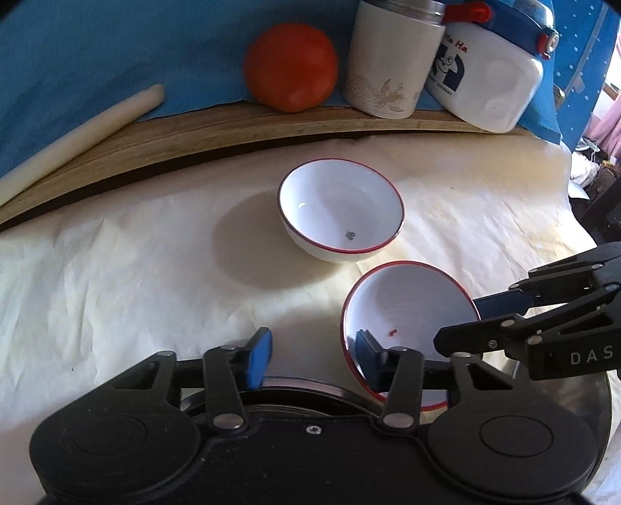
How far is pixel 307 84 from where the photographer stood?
17.2cm

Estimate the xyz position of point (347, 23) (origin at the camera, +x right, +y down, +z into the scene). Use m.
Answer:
(0.027, -0.189, 0.165)

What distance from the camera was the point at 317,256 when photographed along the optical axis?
18.8 centimetres

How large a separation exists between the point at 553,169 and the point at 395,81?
26.4 cm

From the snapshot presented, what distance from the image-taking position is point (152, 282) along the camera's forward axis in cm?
18.3

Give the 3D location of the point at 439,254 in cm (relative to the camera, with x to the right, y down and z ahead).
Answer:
(10.2, -1.1, 22.1)

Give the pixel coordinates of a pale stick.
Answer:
[82, 132]

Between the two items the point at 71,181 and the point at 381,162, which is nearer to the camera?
the point at 71,181

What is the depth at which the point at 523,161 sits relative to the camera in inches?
10.32

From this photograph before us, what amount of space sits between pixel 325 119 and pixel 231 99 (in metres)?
0.075

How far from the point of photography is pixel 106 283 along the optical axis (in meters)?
0.176

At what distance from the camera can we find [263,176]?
23.4 cm

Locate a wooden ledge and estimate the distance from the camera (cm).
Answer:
(233, 124), 18.3 cm

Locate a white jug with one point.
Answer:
(493,78)

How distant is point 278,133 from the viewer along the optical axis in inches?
7.58

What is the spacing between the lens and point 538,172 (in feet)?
0.876

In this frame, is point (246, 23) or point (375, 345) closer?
point (375, 345)

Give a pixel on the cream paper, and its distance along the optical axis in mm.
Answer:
(117,280), 179 mm

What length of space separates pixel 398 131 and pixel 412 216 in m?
0.092

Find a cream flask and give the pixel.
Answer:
(392, 62)

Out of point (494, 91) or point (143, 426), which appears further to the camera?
point (494, 91)

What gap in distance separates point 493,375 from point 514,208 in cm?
27.6

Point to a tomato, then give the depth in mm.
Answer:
(291, 66), 160 mm
